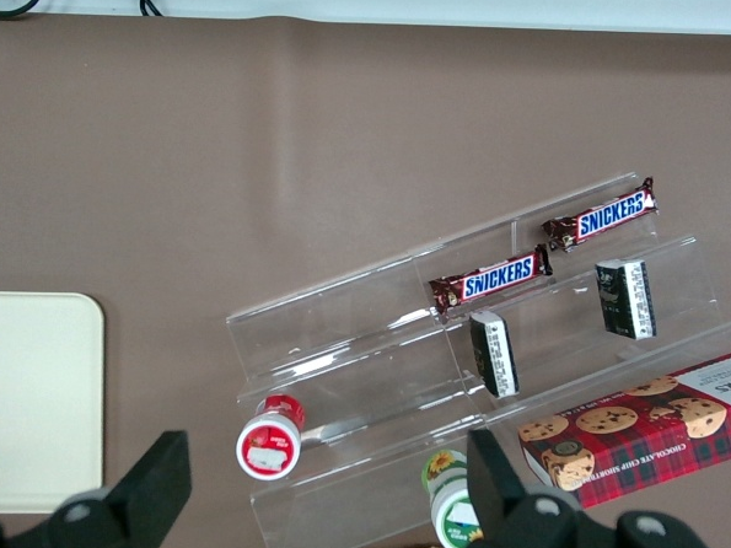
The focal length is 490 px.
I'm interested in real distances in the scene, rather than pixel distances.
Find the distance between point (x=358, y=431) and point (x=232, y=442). 151 mm.
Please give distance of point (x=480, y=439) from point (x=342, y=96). 521 mm.
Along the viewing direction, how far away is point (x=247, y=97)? 575 mm.
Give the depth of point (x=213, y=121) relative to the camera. 573 mm.
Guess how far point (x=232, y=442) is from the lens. 590 mm.
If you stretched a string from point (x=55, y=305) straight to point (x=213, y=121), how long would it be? 283 mm.
